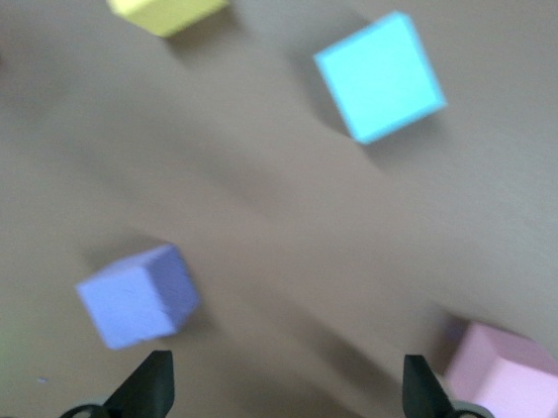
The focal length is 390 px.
What distance lies between the pink block at x=504, y=373 and the tips of the gripper? Round it.
Answer: 21 cm
Is the separation between the yellow cube at x=161, y=5 and the tool tip below 40 cm? True or false?
Answer: true
would 8 cm of forward travel leave the gripper short of the purple cube at x=141, y=298
True or false?
Answer: true
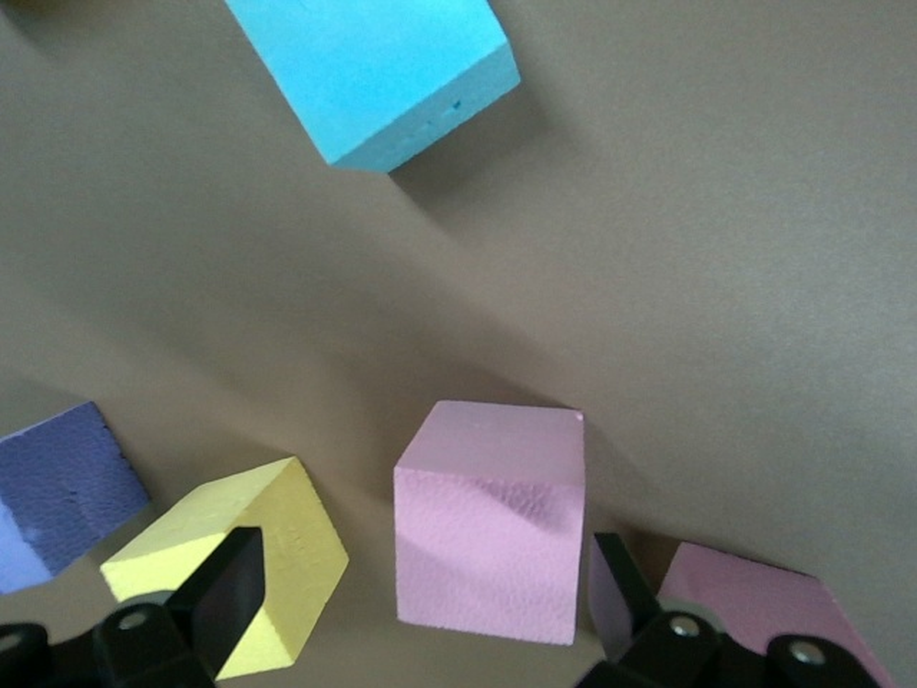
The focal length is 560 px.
What distance lies between the cube at x=377, y=78 and the tips of the gripper? Round it.
Answer: 14 cm
Is the separation between the pink block at x=489, y=476 and the tool tip below 2 cm? True or false?
Answer: false
would 4 cm of forward travel leave the gripper short of the purple block at x=72, y=490
True or false?
Answer: true
